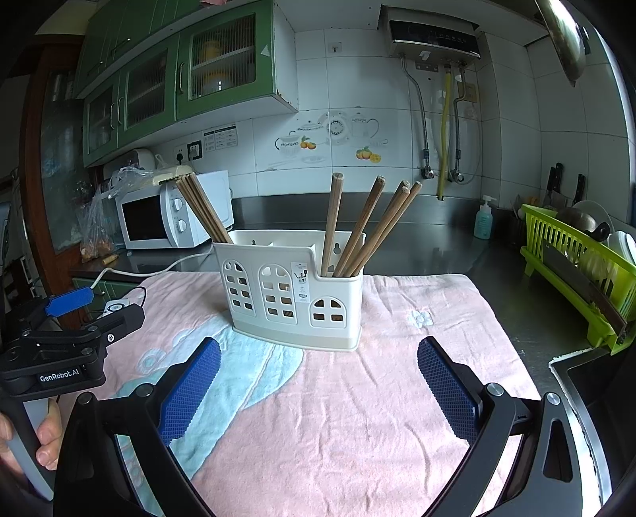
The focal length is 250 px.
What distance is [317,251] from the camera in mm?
320

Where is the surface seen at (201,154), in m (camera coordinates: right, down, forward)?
(-0.546, -0.544, 0.969)

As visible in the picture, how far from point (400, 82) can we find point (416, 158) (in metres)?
0.334

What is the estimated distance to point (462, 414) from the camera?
0.060 metres

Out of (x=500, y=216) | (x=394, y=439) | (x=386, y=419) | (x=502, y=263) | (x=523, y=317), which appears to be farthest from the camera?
(x=500, y=216)

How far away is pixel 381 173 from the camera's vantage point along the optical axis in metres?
0.914

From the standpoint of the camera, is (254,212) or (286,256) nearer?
(286,256)

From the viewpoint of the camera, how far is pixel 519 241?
627 millimetres

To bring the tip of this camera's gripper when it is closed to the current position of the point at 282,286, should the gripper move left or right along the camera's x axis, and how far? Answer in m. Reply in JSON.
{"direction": "left", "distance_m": 0.042}

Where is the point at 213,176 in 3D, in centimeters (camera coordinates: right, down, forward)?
(-39.3, -35.7, 82.2)

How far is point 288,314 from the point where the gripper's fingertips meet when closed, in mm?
181

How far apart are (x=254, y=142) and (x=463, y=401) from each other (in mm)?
1094

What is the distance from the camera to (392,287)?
44.8cm

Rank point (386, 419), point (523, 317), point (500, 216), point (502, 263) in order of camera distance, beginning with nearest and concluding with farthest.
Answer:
point (386, 419) < point (523, 317) < point (502, 263) < point (500, 216)

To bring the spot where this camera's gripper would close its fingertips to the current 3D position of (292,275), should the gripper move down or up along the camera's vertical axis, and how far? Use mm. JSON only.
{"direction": "up", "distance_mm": 30}

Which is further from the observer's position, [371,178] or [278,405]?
[371,178]

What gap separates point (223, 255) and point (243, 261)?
3.4cm

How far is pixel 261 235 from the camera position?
0.342 metres

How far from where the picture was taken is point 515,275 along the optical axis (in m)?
0.486

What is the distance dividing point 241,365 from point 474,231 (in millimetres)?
969

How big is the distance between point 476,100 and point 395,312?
39.06 inches

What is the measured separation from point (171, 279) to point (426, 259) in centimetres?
66.1

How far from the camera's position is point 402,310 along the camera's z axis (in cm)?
38.1

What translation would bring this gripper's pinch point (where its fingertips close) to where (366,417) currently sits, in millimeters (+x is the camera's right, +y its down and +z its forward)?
(49, 113, 85)

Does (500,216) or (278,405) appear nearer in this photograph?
(278,405)

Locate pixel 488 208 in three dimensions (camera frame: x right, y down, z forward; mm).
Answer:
(626, -226, 717)

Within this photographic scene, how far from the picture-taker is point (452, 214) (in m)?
0.908
